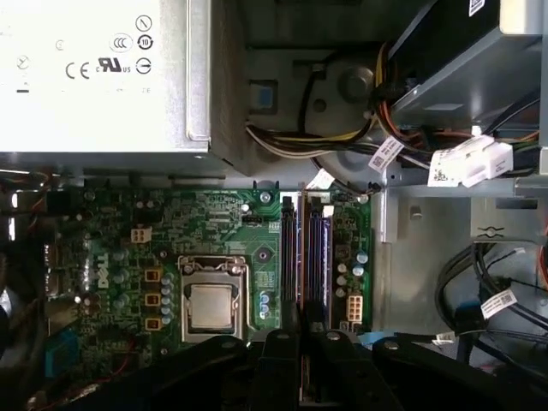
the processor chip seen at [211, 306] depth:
9.9 inches
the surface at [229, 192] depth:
9.9 inches
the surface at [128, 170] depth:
8.2 inches
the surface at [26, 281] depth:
7.6 inches
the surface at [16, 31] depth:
4.2 inches
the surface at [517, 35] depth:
4.2 inches
